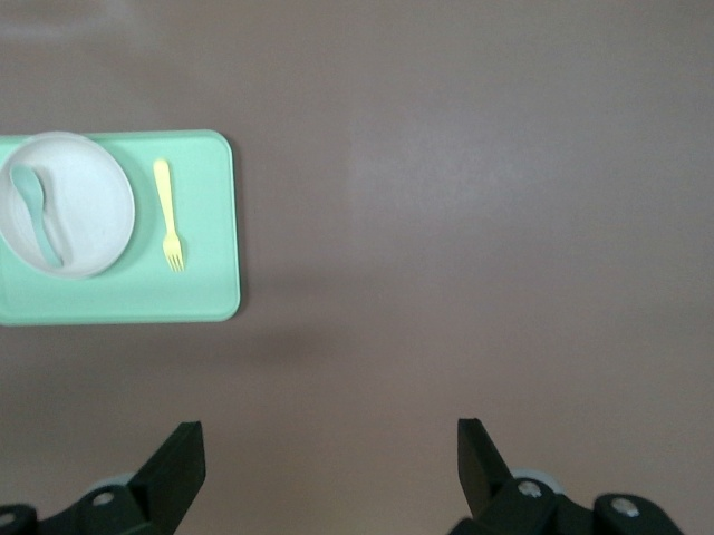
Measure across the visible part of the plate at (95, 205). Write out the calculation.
True size ~ 20.2 cm
Edge pixels: (67, 133), (67, 278)
Apparent size = 278 - 133 = 145 px
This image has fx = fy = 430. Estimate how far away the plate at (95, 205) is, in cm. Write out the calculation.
Distance = focal length * true size / apparent size = 430 * 20.2 / 145 = 59.9 cm
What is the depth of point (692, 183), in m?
0.584
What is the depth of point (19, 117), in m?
0.600
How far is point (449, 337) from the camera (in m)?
0.621
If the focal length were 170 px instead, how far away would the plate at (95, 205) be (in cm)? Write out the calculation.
Distance = focal length * true size / apparent size = 170 * 20.2 / 145 = 23.7 cm
